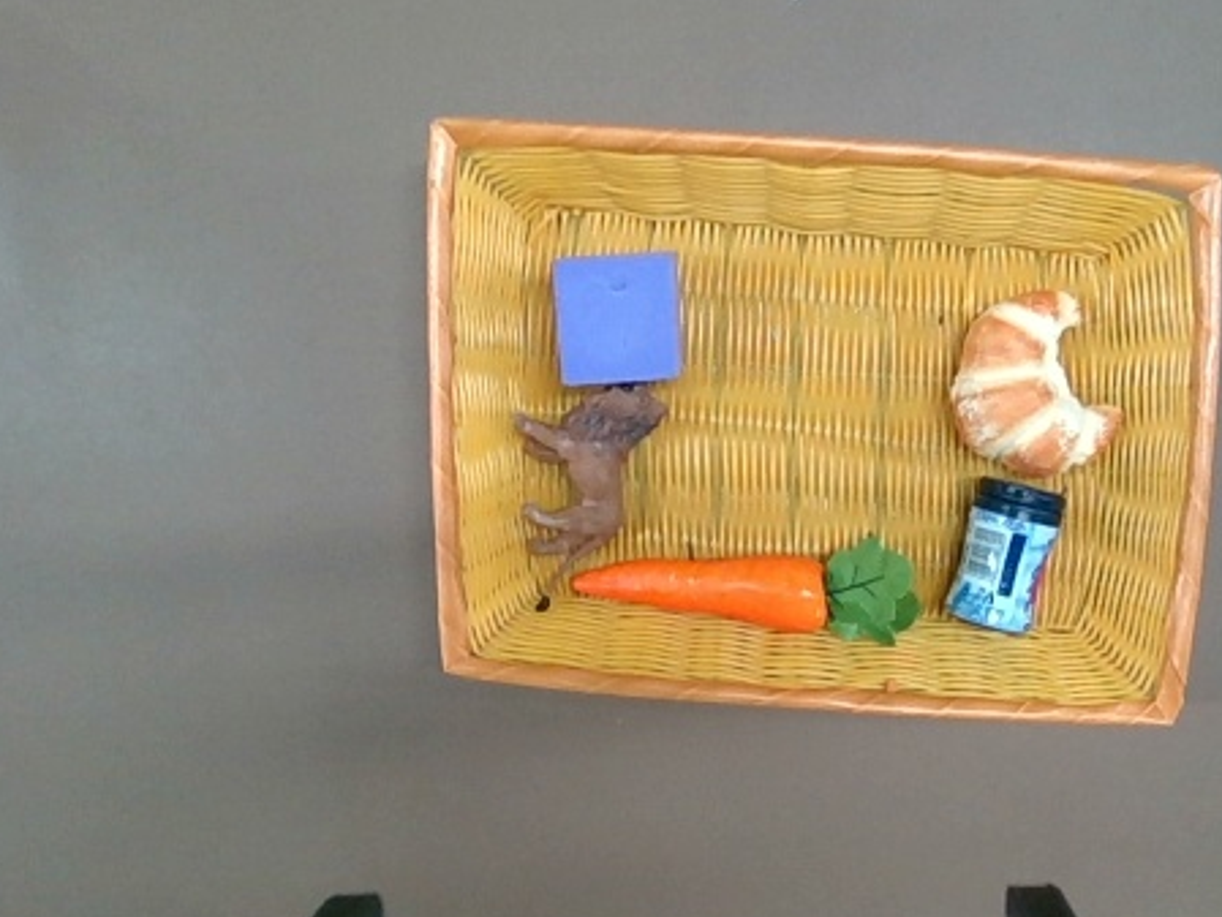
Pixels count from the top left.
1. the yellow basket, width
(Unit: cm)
38.7 cm.
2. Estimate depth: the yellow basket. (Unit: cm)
57.0 cm.
